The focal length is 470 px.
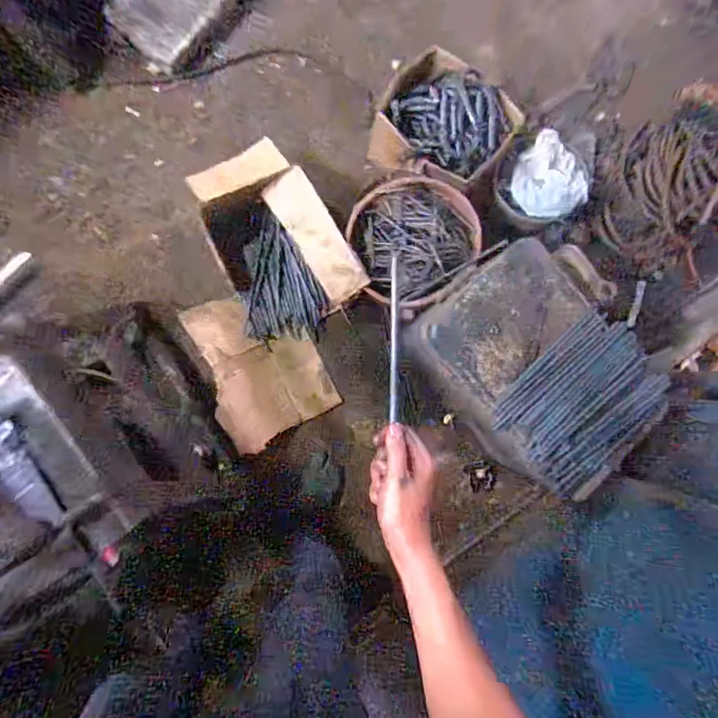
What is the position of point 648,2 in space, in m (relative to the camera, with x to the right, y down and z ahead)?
(0.882, -1.087, 1.436)

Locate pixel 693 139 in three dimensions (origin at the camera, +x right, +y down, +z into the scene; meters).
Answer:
(0.916, -0.601, 1.290)

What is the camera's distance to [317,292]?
47.98 inches

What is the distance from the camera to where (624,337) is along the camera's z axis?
951 millimetres

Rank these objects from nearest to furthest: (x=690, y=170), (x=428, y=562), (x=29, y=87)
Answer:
(x=428, y=562) → (x=29, y=87) → (x=690, y=170)

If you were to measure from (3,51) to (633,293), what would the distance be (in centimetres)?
171.0

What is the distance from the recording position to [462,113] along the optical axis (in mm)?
1067

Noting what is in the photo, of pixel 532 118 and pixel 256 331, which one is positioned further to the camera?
pixel 532 118

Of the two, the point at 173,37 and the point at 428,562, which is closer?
the point at 428,562

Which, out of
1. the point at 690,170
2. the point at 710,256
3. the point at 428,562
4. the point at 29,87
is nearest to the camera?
the point at 428,562

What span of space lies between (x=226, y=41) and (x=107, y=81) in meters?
0.32

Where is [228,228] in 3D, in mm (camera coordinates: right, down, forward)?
(-315, -315, 1140)

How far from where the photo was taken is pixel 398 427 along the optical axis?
19.27 inches

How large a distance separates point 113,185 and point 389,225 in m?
0.71

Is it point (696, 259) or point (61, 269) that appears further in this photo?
point (696, 259)

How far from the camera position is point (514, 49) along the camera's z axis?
1.41m

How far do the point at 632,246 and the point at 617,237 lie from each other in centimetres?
4.8

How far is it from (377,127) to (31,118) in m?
0.82

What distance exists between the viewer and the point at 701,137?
128.1cm

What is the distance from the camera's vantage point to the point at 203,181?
110.2 centimetres

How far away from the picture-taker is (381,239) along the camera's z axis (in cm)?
114.3

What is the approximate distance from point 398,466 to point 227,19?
4.191 ft

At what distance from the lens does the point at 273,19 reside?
4.026ft
